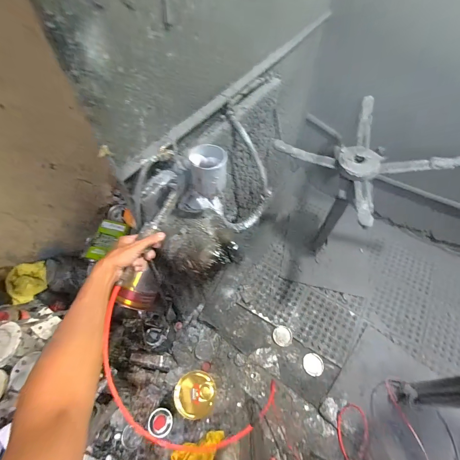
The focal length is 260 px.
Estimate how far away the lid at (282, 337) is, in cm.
135.1
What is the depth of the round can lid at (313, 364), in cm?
128.4
